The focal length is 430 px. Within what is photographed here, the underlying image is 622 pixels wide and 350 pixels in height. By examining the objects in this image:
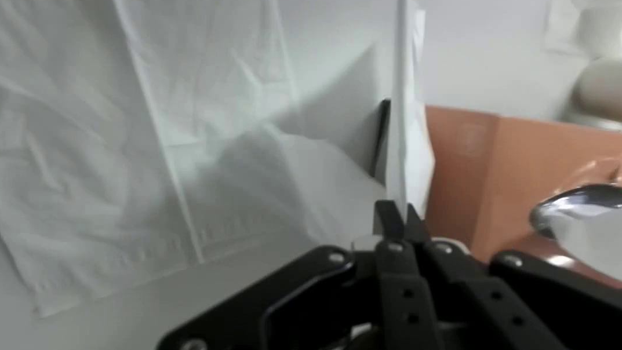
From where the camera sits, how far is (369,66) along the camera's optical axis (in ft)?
1.072

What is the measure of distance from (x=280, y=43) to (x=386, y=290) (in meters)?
0.235

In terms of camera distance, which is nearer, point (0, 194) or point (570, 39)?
point (0, 194)

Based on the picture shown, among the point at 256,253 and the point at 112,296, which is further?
the point at 256,253

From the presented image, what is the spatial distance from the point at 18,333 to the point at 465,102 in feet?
1.229

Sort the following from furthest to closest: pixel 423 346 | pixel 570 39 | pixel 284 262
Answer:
pixel 570 39
pixel 284 262
pixel 423 346

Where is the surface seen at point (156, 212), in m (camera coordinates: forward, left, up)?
(0.290, 0.105, -0.026)

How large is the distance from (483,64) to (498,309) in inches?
12.65

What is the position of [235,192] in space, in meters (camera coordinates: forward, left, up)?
(0.308, 0.055, -0.013)

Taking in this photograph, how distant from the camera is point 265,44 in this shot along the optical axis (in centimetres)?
29.4

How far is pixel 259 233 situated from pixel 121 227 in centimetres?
9.5

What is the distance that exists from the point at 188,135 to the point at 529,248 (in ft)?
0.759

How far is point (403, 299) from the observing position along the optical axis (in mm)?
95

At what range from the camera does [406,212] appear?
0.154m

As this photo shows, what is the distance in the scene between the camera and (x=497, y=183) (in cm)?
24.5

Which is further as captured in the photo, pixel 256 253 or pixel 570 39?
pixel 570 39

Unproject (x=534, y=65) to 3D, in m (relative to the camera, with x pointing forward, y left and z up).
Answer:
(0.389, -0.205, 0.101)

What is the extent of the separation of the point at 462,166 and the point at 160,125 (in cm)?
19.3

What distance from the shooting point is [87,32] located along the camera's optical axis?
0.830ft

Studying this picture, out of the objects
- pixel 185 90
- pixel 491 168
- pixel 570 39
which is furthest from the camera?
pixel 570 39

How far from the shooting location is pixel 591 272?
238 millimetres

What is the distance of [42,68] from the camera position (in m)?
0.249

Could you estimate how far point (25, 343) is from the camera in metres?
0.280
